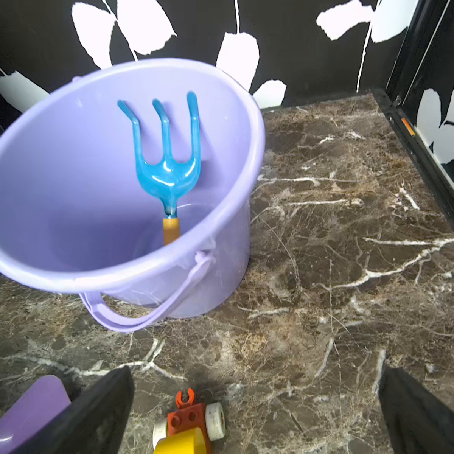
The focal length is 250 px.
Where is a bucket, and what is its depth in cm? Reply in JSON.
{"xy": [11, 259], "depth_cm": 14.8}
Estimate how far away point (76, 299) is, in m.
0.326
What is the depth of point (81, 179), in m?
0.259
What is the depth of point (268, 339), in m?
0.286
